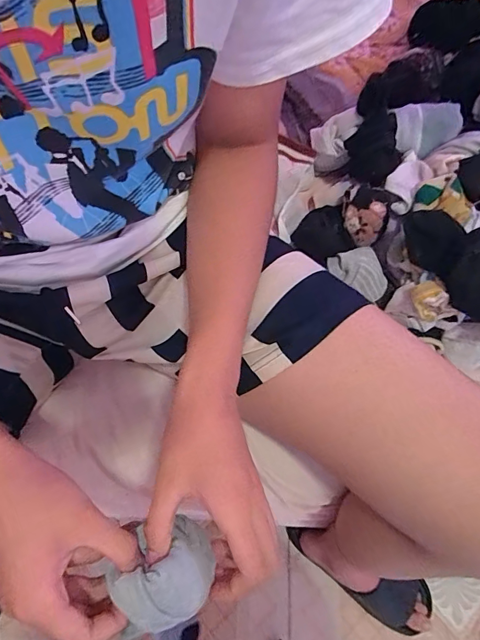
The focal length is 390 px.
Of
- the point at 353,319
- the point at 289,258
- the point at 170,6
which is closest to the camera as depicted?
the point at 170,6

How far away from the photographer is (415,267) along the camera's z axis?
1.608ft

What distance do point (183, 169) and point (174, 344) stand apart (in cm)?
16.2

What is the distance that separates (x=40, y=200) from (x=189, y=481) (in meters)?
0.231

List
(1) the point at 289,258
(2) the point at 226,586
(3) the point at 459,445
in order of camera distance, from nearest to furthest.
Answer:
1. (2) the point at 226,586
2. (3) the point at 459,445
3. (1) the point at 289,258

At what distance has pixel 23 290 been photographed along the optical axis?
0.346 meters

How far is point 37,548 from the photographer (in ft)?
0.708

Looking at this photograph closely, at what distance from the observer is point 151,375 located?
0.461 meters

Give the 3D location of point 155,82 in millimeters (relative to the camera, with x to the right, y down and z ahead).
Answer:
(-53, -143, 248)

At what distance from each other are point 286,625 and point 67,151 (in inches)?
31.03

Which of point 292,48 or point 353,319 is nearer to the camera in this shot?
point 292,48

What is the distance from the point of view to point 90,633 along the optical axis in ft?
0.720

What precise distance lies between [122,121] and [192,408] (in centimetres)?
19.9

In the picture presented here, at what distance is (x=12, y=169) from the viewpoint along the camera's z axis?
263 mm

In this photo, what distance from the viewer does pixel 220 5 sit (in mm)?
225

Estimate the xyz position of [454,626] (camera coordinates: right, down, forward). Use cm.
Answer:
(38.0, 55.3, 69.9)

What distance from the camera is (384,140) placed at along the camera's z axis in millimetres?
542

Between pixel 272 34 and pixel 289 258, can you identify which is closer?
pixel 272 34

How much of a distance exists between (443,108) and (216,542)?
1.948ft

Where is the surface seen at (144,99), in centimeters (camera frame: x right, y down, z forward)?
(-6.2, -13.8, 25.4)

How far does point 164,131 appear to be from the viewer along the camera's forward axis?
29.3 centimetres

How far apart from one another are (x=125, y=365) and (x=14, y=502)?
0.246m

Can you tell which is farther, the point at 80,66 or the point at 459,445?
the point at 459,445
